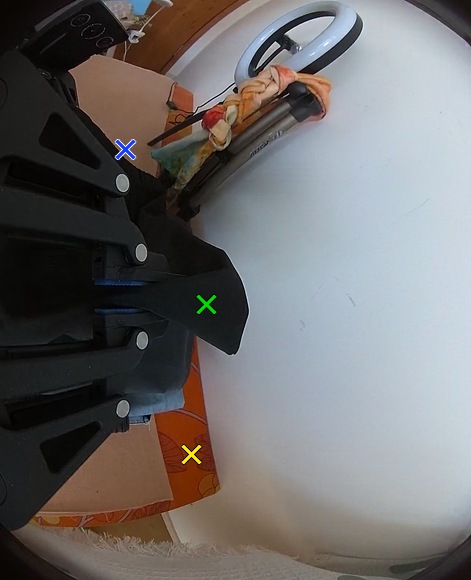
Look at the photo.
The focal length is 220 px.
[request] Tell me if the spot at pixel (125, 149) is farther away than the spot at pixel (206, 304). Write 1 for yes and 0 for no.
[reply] 1
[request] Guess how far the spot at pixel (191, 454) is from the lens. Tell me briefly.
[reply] The camera is 26.3 cm from the spot at pixel (191, 454).
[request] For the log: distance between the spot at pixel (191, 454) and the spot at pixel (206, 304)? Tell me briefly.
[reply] I get 29.7 cm.
